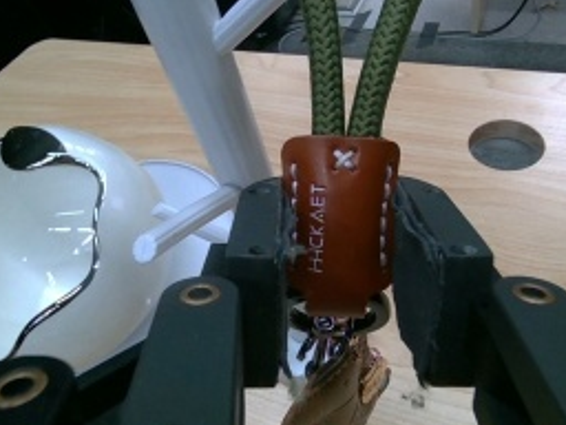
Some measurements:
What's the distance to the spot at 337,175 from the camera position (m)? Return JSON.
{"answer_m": 0.087}
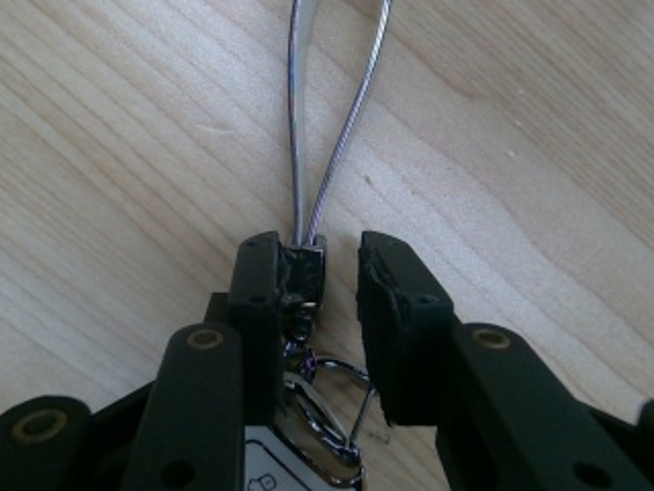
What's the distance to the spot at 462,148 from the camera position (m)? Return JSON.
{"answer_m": 0.117}
